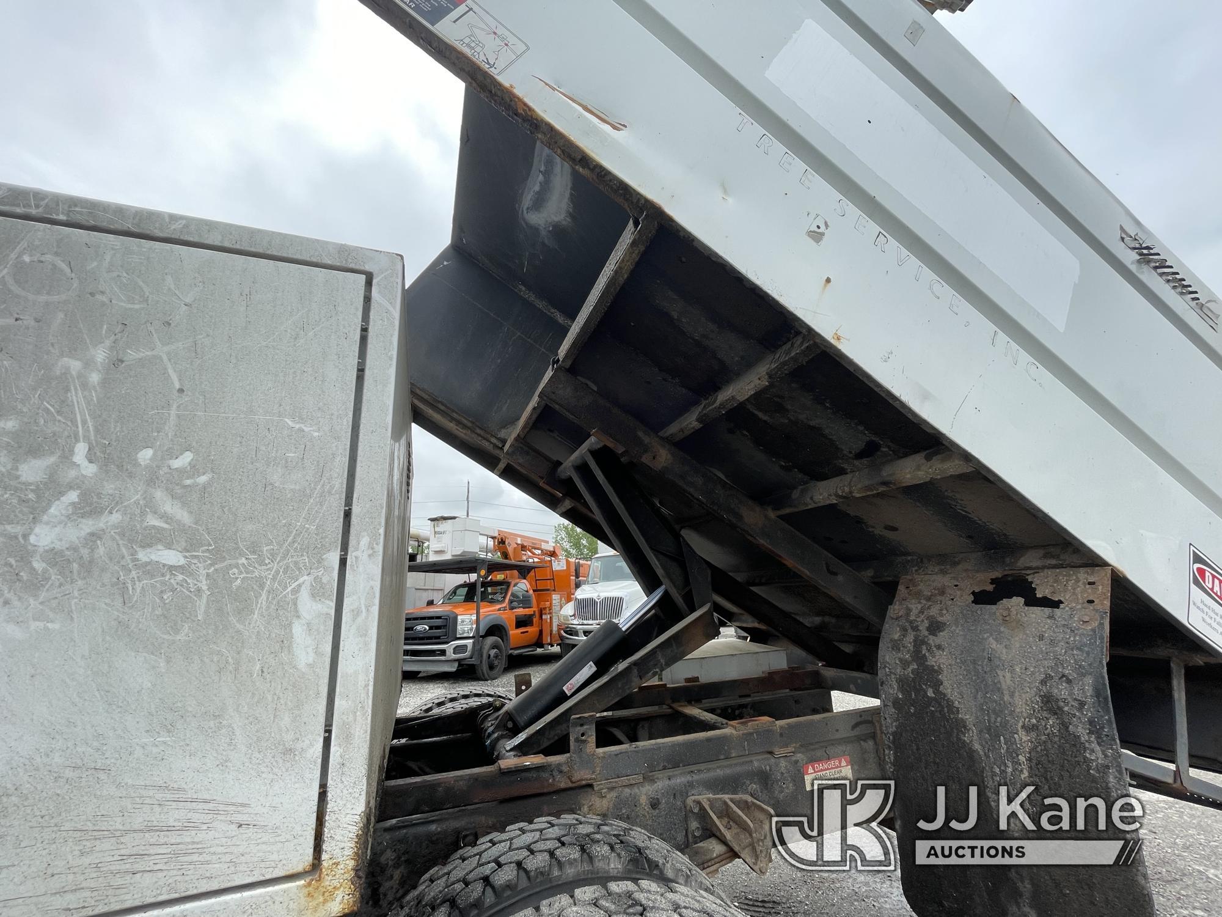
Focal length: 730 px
The true width of the black hydraulic cylinder is 0.13 m.
The camera sees the truck tire at <460, 700> at a depth of 2.98 m.
